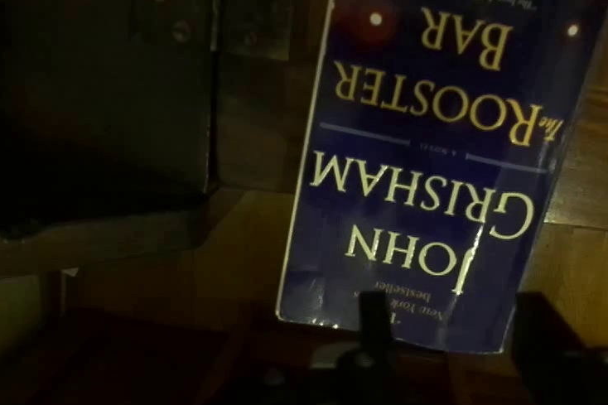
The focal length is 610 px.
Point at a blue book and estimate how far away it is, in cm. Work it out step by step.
Location: (440, 152)
Opposite edges: (310, 111), (562, 157)
Size in pixels = √((562 − 310)² + (157 − 111)²) = 256 px
True size ≈ 10.3 cm
Depth = focal length × true size ÷ size in pixels = 610 × 10.3 ÷ 256 = 24.5 cm
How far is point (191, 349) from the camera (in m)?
1.15
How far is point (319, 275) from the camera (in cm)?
26.1
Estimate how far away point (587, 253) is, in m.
1.16
